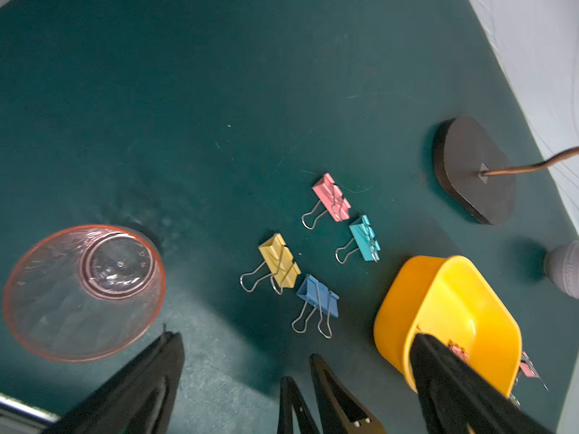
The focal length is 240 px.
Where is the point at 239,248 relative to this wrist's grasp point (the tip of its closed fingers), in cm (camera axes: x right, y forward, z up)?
(-5.4, 15.6, 1.8)

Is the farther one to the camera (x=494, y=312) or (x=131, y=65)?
(x=494, y=312)

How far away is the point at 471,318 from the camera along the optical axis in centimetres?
40.4

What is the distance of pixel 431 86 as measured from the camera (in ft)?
1.158

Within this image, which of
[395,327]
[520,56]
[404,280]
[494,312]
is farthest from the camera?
[520,56]

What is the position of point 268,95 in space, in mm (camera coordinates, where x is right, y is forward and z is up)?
(-22, 257, 121)

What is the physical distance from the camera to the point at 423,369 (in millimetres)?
86

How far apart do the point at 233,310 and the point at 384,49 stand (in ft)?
1.172

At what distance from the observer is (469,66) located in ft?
1.272

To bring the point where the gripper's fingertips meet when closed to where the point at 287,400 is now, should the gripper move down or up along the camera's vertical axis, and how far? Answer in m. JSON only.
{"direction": "down", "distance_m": 0.104}

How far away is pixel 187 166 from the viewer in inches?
9.07

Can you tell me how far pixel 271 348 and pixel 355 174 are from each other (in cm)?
21.5

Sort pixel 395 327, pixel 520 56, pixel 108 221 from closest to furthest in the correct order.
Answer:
pixel 108 221 → pixel 395 327 → pixel 520 56

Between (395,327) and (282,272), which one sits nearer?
(282,272)

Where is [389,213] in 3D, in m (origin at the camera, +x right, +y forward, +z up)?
(0.138, 0.330, 0.005)

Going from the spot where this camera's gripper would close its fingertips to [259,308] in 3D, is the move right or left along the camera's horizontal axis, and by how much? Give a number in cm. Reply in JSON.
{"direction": "left", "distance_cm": 3.5}

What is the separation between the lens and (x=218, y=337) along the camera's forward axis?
0.249 meters

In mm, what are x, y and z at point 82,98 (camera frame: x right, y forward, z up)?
(-166, 199, 89)

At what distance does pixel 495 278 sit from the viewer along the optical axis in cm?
44.1

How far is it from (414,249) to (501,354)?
8.35 inches

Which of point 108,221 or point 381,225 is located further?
point 381,225

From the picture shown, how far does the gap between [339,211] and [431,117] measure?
8.62 inches

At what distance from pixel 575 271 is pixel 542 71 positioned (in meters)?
0.357

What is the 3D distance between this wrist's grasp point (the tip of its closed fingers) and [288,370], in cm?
21.7

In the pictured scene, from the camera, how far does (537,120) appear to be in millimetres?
458

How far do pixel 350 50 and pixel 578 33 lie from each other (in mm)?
366

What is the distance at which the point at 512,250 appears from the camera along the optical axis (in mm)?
462
